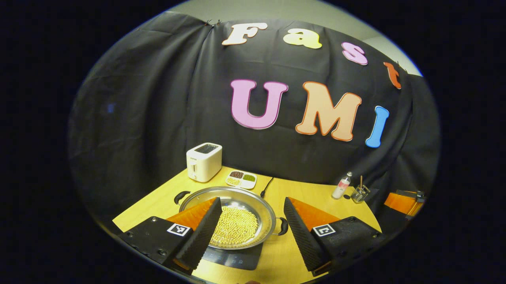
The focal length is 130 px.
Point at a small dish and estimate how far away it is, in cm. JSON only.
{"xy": [241, 179], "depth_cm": 62.6}
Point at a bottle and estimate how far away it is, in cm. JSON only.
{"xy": [342, 185], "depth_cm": 49.0}
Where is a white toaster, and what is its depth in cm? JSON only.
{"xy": [204, 161], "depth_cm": 52.0}
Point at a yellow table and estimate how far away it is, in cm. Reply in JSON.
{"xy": [308, 189], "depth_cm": 61.7}
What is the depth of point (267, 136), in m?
0.645
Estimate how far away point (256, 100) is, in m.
0.598
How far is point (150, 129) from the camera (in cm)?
56.9
